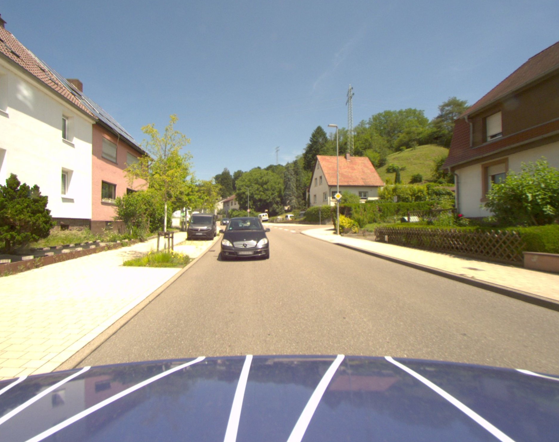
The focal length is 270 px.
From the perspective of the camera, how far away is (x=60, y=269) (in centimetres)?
744

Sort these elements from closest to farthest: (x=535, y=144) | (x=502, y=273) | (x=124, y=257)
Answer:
(x=502, y=273)
(x=124, y=257)
(x=535, y=144)

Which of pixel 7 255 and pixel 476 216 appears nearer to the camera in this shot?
pixel 7 255

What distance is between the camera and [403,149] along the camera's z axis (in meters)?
73.8

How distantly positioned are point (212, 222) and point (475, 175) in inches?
613

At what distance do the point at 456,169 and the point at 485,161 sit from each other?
5.72 feet

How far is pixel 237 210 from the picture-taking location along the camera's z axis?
69926 millimetres

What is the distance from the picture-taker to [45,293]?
5242 mm

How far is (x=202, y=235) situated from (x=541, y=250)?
14768 millimetres

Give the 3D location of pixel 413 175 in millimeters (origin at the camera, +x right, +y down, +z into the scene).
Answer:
(25755, -9006, 56436)

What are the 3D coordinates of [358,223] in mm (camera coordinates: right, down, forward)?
(6292, 231, 23020)

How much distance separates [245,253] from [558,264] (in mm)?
8064

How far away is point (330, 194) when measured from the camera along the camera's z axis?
138 feet

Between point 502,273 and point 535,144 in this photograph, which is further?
point 535,144

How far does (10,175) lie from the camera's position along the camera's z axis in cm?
895

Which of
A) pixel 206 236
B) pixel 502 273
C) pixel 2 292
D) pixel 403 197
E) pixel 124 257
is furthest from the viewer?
pixel 403 197

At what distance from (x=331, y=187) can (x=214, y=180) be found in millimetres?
23774

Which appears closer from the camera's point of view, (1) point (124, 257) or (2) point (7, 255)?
(2) point (7, 255)

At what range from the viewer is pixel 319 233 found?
2247cm

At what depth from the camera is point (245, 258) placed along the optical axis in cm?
1082

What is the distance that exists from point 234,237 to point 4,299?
6311 mm

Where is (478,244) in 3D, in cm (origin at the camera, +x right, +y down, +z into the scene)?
(586, 71, 885)

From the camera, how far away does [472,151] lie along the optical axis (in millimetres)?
14581
